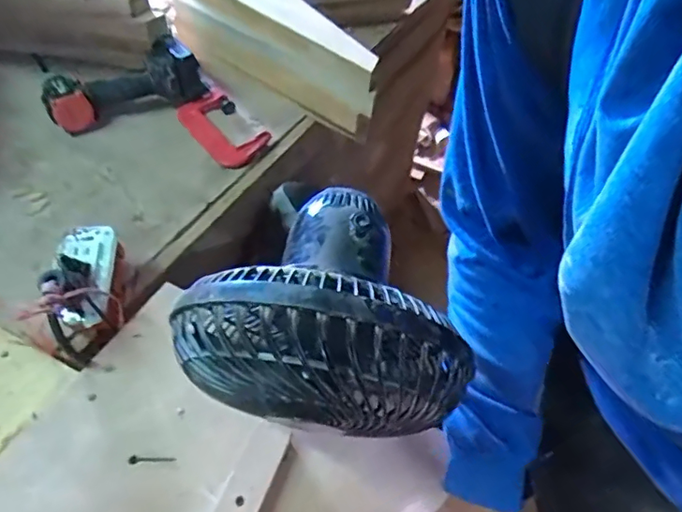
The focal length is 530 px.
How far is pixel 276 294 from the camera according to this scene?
295mm

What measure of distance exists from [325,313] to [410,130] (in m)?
1.331

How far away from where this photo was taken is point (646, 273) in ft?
0.706

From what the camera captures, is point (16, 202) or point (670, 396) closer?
point (670, 396)

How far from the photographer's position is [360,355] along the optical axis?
0.302 metres

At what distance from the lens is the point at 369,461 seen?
498 mm

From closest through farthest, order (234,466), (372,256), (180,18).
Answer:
(372,256), (234,466), (180,18)

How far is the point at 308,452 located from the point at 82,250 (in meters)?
0.315

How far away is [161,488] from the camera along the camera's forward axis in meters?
0.455

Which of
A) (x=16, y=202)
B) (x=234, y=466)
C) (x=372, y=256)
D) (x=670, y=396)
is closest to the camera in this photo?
(x=670, y=396)

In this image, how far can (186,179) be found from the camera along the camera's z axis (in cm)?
74.0

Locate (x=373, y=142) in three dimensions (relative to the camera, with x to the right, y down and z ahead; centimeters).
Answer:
(7.6, -27.1, 126.0)

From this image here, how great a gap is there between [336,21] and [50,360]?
2.518ft

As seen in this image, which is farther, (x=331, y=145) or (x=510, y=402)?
(x=331, y=145)

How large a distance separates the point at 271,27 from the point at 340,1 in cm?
23.8

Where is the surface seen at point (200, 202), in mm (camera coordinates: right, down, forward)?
(-194, -74, 716)

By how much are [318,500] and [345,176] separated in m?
0.769

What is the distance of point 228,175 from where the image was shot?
0.752m

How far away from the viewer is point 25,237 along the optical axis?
0.624 metres

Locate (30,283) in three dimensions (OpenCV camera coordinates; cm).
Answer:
(-36.6, 3.2, 60.4)

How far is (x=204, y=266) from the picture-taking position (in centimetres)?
72.4

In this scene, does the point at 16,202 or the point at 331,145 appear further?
the point at 331,145

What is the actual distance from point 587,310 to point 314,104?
62.5cm
